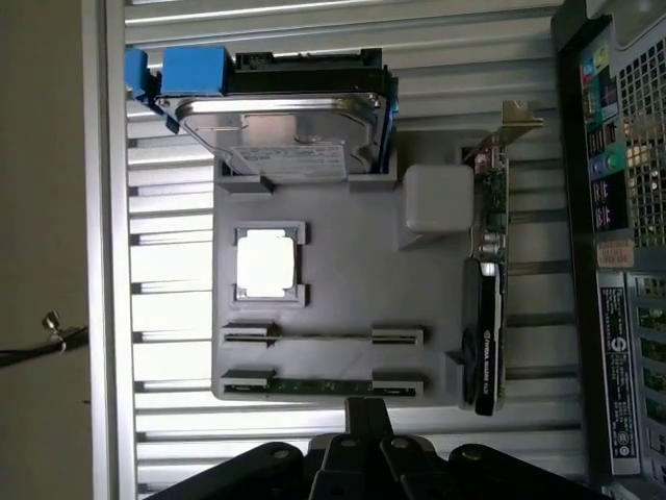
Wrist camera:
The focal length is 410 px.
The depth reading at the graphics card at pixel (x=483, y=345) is 24 centimeters.
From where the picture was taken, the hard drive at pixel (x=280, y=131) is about 20 centimeters away.
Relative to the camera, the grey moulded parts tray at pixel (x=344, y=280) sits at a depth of 31 centimeters.
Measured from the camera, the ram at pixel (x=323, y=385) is 30 centimeters away.
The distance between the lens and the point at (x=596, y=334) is 29 centimeters.
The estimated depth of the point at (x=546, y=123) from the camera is 31 centimeters.
